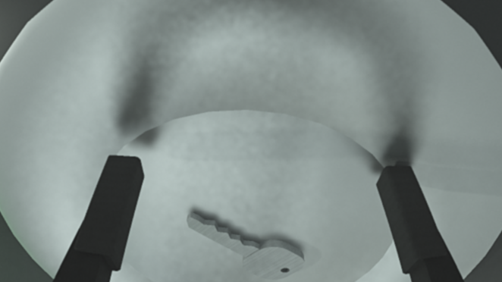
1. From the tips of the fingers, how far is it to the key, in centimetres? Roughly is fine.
The gap is 5 cm.
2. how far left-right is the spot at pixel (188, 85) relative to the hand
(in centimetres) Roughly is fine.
Something like 2 cm left.
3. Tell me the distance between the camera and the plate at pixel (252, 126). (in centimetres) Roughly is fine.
Close to 9 cm.
